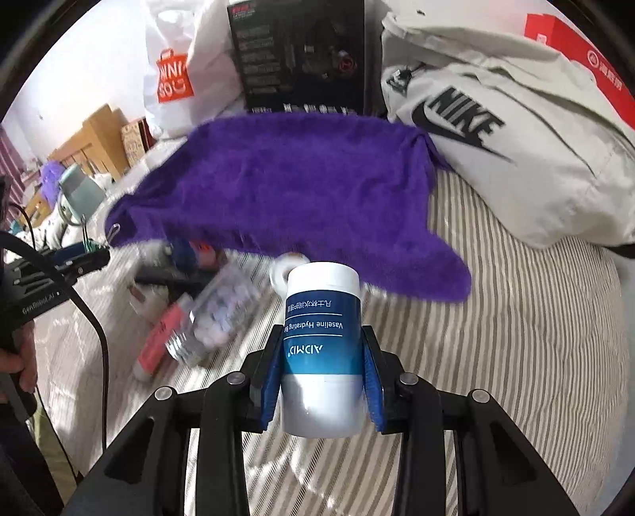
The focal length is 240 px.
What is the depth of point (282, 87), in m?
0.308
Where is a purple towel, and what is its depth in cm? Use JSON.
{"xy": [340, 189], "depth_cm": 23.9}
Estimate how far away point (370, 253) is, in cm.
15.8
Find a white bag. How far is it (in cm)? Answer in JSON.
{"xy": [190, 81], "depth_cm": 25.7}
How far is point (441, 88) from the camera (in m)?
0.194
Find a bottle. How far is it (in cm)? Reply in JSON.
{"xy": [322, 366], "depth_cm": 8.2}
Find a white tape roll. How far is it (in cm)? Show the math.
Pixel: (287, 262)
Endpoints: (273, 288), (297, 253)
Span in pixels = sqrt((297 - 273)**2 + (288 - 253)**2) = 42 px
Physical span ~ 3.0 cm
Distance from the camera = focal length * physical span / span in pixels = 240 * 3.0 / 42 = 17.1 cm
